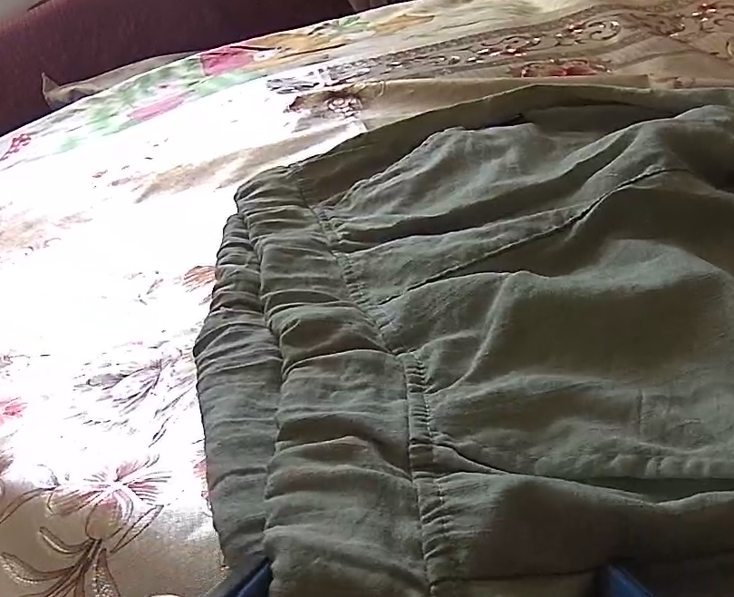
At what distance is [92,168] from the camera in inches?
24.92

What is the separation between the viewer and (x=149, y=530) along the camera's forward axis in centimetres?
18.7

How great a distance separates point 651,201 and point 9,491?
0.950 feet

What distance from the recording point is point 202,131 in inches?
24.59

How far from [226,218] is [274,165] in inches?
3.55

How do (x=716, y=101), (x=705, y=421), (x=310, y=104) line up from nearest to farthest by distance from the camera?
(x=705, y=421)
(x=716, y=101)
(x=310, y=104)

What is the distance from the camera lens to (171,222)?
0.436 m

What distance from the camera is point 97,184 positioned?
576 mm

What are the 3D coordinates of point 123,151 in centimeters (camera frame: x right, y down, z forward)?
(-25.0, -15.7, 65.6)

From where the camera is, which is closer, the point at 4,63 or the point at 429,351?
the point at 429,351

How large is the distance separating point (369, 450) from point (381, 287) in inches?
4.55

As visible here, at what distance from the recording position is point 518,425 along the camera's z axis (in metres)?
0.193

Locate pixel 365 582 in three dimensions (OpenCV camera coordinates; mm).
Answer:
(-1, 60, 135)

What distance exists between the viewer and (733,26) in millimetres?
643

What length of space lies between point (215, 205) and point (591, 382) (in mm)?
309

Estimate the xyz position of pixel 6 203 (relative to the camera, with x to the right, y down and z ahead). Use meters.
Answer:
(-0.368, -0.109, 0.621)

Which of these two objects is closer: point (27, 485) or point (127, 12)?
point (27, 485)

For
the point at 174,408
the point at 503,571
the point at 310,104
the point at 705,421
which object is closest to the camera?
the point at 503,571

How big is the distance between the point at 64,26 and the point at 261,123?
1.653 metres

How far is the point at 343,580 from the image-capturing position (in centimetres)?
13.4

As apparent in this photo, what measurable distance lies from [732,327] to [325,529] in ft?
0.505

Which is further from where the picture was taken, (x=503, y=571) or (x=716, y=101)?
(x=716, y=101)

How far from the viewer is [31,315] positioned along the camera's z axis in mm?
365
